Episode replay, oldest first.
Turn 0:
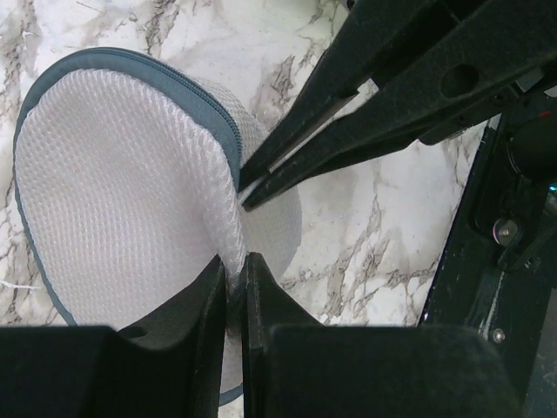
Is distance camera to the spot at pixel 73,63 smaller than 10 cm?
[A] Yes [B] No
[B]
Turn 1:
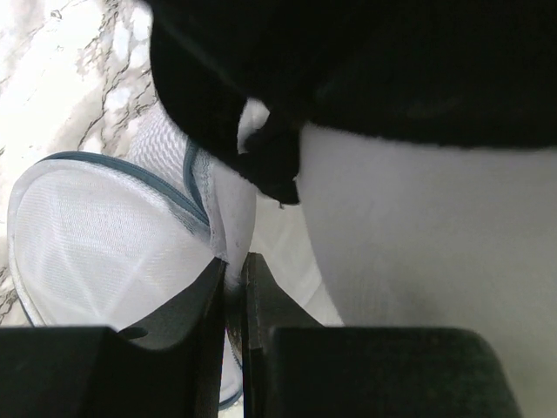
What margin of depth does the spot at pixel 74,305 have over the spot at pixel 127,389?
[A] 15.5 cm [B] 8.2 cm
[A]
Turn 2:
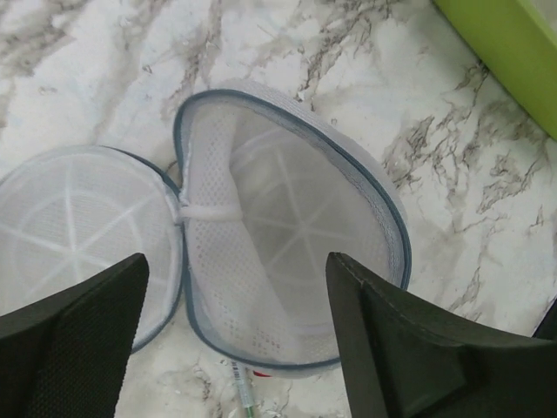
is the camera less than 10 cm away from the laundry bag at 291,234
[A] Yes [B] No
[B]
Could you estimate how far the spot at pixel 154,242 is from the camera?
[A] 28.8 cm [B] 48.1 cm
[A]
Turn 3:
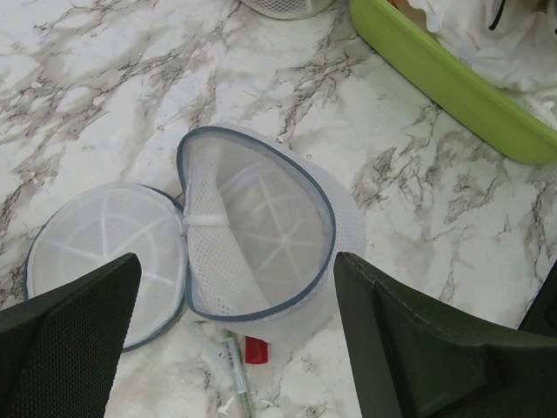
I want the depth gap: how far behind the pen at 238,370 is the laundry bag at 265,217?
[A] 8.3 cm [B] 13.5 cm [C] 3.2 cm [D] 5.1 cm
[D]
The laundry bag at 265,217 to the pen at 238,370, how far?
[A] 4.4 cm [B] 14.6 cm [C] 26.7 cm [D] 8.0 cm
[B]
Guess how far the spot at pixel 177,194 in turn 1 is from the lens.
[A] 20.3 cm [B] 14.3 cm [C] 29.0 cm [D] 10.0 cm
[B]
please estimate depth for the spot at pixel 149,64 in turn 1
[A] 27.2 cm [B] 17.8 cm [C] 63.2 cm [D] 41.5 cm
[A]
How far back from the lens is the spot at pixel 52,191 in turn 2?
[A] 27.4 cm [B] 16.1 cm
[A]
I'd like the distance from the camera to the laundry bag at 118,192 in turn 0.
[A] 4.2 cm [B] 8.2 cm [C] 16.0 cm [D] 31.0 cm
[C]
